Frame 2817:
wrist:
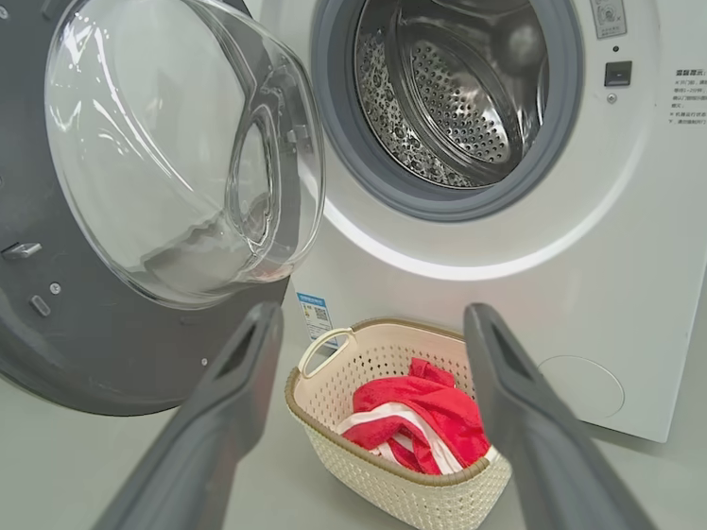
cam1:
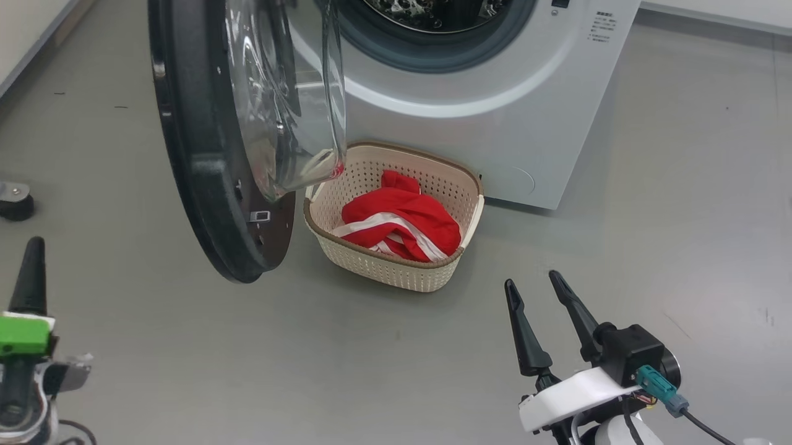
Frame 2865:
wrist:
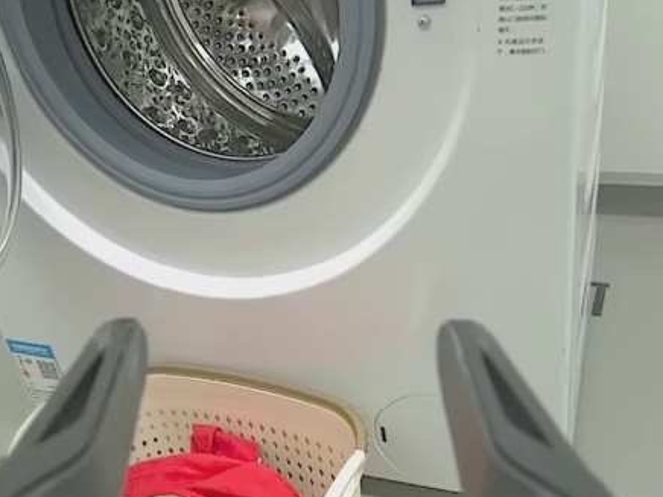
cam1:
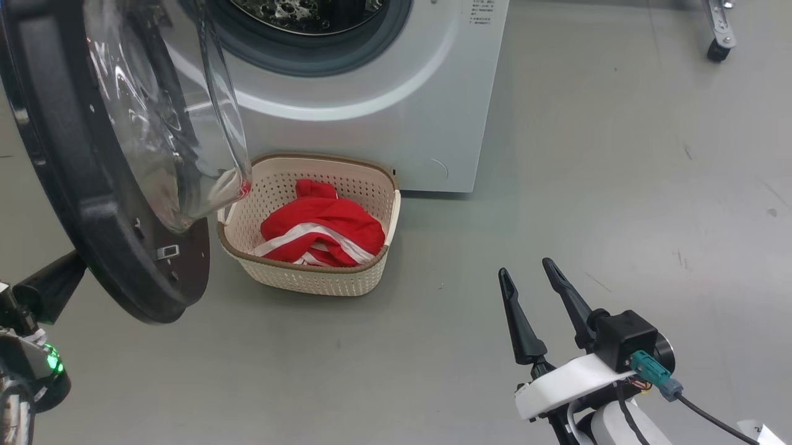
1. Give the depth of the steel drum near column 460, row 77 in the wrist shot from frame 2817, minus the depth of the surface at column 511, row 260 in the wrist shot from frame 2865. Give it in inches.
10.8 inches
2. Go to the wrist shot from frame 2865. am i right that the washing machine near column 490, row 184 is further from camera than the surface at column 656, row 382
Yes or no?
no
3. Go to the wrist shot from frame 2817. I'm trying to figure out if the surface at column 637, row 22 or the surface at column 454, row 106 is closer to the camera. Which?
the surface at column 637, row 22
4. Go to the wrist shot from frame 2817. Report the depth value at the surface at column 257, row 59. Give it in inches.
15.1 inches
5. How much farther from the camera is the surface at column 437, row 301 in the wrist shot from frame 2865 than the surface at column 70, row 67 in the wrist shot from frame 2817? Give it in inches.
10.3 inches
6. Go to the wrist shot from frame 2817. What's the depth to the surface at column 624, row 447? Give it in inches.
21.8 inches
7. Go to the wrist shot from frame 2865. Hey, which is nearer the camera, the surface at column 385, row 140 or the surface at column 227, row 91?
the surface at column 385, row 140
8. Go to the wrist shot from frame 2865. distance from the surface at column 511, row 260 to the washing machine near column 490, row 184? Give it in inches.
2.2 inches
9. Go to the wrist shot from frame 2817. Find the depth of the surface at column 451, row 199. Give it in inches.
21.2 inches
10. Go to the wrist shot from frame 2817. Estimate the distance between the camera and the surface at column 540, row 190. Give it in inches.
18.5 inches
